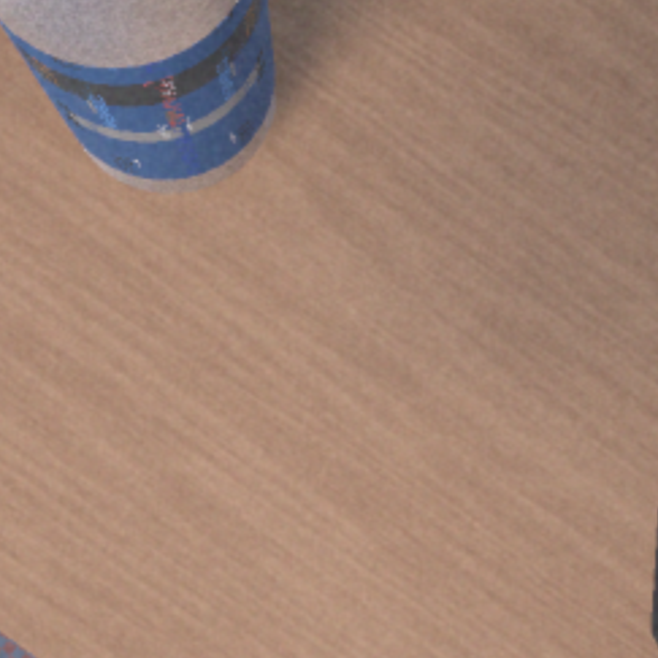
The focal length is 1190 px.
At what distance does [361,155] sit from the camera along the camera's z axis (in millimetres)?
360

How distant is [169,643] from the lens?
0.339m

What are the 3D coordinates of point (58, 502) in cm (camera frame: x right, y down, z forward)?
(-7.8, 5.0, 34.4)

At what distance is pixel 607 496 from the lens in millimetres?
346

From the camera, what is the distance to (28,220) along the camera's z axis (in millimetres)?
356

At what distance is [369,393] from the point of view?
13.76 inches

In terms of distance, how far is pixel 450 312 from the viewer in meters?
0.353

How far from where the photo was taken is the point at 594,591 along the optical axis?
0.341m

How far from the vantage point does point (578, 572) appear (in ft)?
1.123

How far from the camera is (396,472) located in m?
0.346
